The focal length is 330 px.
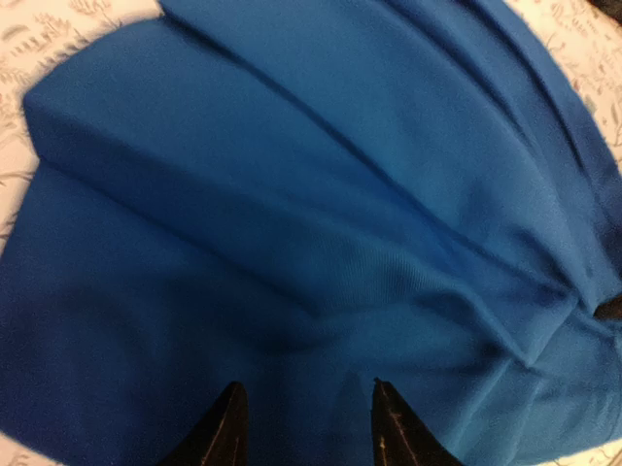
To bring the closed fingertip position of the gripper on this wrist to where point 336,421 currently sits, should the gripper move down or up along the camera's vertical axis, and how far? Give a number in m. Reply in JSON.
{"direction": "down", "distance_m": 0.022}

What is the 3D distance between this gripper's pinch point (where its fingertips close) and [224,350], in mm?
38

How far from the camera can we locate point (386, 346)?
0.121 metres

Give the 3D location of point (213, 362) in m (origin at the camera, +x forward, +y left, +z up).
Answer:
(0.113, 0.035, -0.050)

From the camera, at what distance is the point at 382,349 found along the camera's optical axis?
0.396 feet

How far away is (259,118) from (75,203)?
86 millimetres

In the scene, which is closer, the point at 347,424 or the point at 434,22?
the point at 347,424

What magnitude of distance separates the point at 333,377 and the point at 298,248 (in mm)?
51

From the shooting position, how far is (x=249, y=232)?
0.392 feet

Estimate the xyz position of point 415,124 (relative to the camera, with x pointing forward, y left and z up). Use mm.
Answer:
(136, -47, 46)

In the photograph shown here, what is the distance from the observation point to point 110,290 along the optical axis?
111 mm

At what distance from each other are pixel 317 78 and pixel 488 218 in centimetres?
9.8

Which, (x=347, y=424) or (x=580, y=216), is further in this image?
(x=580, y=216)

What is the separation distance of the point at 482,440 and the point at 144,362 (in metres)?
0.155

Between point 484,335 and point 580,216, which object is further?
point 580,216

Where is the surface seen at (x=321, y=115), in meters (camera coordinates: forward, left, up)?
(0.133, -0.005, 0.047)

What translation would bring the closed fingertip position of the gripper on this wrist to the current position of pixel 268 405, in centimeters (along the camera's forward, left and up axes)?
(1.8, 1.5, -1.5)

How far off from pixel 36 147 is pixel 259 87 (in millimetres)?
110

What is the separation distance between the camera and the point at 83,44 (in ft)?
0.433

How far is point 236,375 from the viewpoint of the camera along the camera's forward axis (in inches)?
4.47

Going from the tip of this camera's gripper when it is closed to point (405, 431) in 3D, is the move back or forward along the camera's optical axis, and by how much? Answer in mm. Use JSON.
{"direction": "back", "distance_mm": 29}

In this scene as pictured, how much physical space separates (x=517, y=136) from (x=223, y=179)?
14.0 cm

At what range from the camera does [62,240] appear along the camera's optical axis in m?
0.111

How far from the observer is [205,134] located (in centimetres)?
12.2

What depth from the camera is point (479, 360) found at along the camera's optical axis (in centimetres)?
12.5
